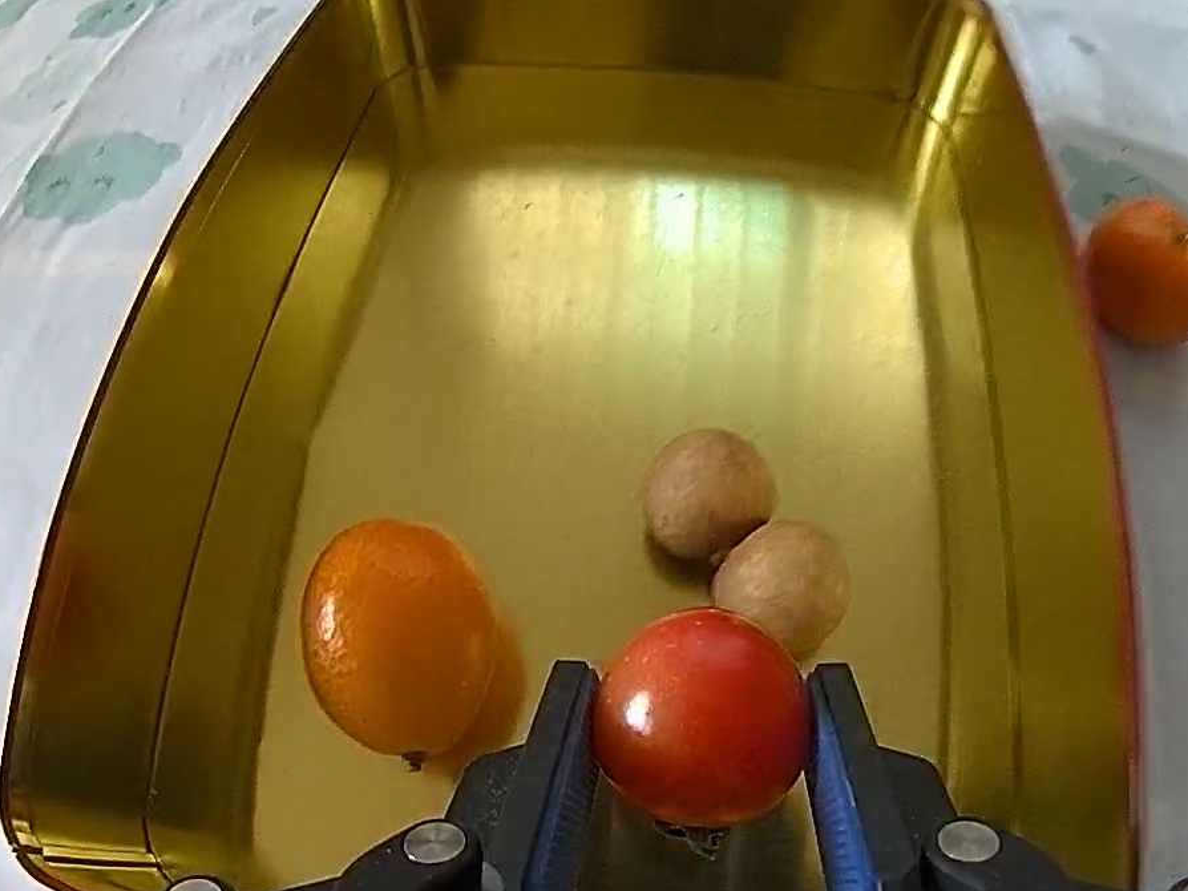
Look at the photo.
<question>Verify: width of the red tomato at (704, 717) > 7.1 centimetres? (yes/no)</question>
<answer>no</answer>
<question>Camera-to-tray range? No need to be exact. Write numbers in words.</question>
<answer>twenty centimetres</answer>
